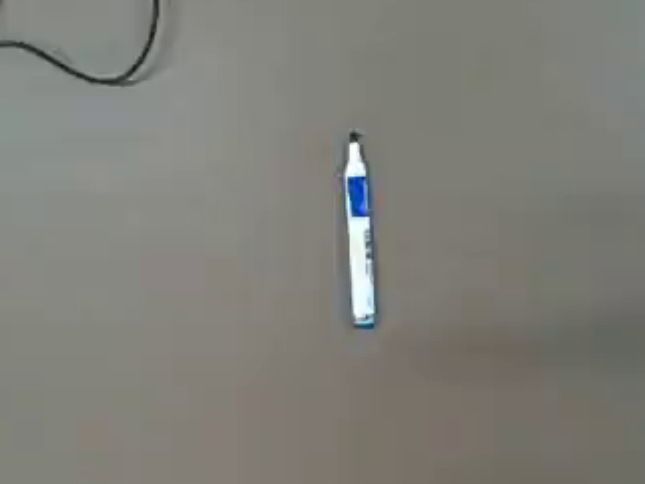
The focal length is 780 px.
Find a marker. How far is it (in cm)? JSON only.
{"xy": [356, 173], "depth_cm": 54.5}
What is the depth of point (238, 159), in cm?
55.3
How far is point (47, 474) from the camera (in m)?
0.601
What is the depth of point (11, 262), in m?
0.577
